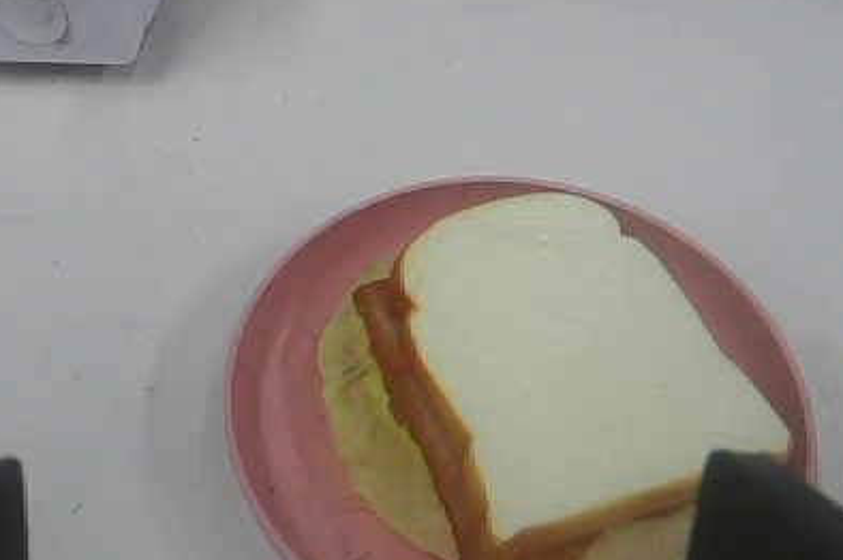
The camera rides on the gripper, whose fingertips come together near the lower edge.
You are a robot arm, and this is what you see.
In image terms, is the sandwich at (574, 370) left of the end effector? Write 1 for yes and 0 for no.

0

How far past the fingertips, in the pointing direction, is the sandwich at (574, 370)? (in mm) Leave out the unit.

223

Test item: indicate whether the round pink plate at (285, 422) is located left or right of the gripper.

left

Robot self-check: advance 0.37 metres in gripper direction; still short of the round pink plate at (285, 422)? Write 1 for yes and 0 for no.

0

